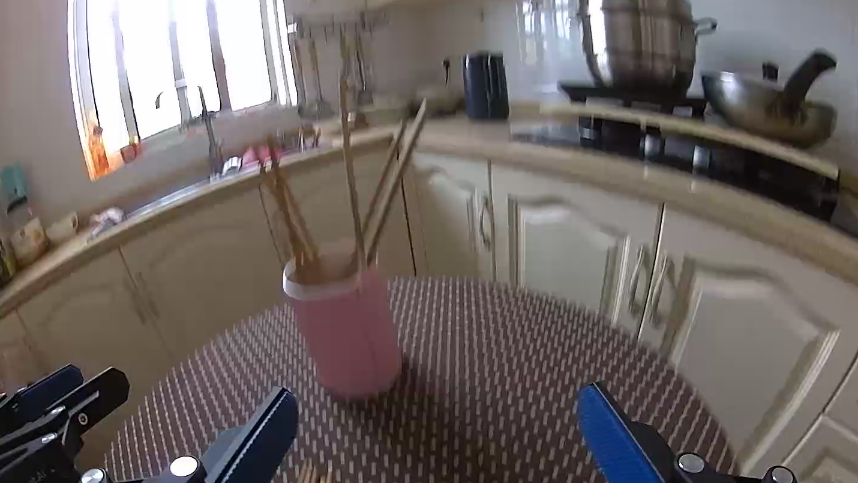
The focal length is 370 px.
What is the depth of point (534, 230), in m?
0.778
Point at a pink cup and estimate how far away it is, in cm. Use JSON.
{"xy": [344, 318], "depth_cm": 27.1}
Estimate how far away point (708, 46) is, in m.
0.649
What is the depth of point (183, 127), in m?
1.129
